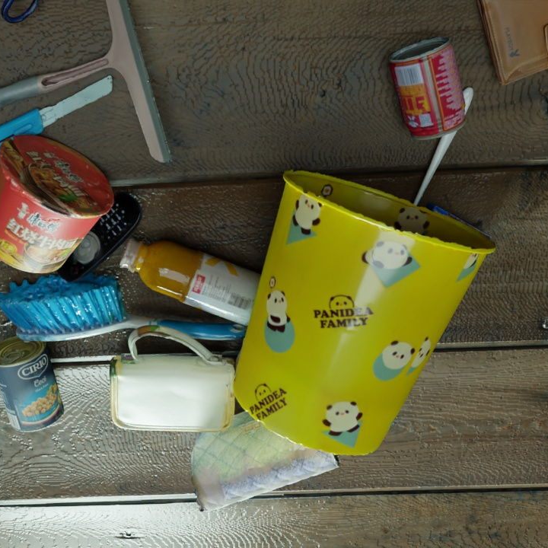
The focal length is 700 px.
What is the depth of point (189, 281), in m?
0.830
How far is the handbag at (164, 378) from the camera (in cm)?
90.9
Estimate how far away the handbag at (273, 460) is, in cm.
93.5
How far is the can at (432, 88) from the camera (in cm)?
76.1
